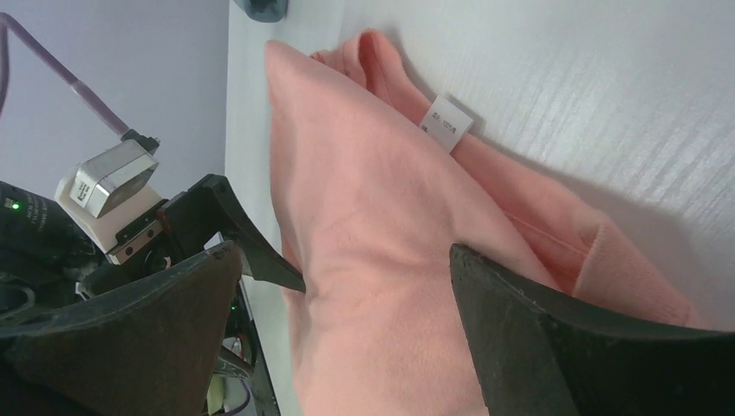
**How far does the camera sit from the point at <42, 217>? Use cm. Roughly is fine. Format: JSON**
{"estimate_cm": 27}

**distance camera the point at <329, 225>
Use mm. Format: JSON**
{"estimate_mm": 206}

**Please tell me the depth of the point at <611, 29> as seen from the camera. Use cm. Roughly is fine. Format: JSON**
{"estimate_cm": 10}

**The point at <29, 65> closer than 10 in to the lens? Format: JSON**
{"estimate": false}

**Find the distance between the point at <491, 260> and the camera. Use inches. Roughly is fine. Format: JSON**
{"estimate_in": 5}

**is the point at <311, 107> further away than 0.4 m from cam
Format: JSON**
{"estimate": false}

